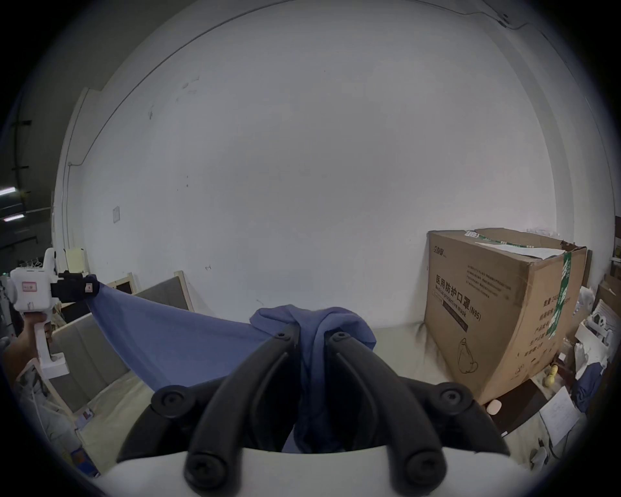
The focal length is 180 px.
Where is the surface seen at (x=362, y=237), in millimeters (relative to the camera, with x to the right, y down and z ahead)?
(249, -54, 856)

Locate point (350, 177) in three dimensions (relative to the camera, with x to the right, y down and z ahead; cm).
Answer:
(18.9, -33.9, 81.4)

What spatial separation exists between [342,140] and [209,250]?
974 mm

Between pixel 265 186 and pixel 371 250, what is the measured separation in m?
0.620

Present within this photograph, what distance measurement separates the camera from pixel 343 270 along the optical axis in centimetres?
90.1

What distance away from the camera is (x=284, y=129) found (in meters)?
0.822

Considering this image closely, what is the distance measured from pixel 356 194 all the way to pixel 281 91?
741 mm

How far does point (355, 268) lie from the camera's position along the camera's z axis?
2.913ft

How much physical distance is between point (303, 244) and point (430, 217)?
651mm

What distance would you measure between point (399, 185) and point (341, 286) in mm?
574

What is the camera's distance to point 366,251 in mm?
864

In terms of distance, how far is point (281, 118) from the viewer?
0.812m

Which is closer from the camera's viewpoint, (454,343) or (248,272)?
(454,343)

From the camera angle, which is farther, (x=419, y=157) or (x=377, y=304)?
(x=377, y=304)

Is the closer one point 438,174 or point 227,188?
point 438,174

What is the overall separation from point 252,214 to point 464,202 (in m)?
1.123

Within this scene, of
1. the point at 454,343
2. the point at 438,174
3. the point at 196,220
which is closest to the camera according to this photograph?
the point at 454,343

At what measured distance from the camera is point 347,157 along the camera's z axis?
31.39 inches

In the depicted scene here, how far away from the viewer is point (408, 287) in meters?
0.854

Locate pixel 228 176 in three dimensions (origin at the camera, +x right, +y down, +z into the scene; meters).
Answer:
(-0.461, -0.407, 0.922)

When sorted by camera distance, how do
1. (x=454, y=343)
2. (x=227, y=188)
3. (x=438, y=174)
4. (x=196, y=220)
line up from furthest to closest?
(x=196, y=220) > (x=227, y=188) > (x=438, y=174) > (x=454, y=343)

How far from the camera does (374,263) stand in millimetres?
868

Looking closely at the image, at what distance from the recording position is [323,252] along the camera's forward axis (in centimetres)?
90.2
